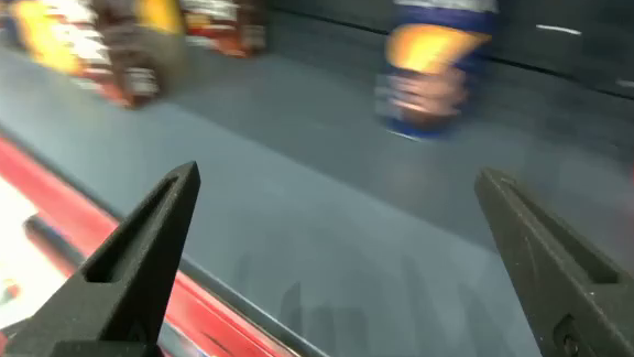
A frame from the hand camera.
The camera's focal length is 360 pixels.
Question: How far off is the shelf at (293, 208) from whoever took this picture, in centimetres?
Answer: 28 cm

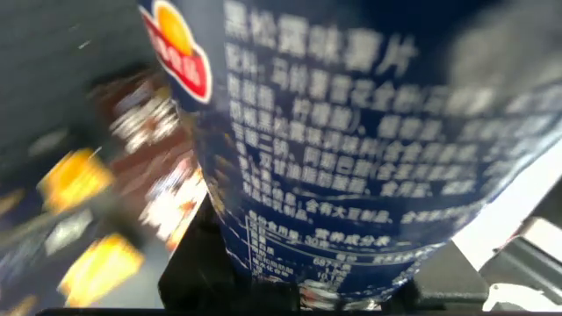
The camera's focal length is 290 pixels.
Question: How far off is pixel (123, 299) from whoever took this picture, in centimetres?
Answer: 33 cm

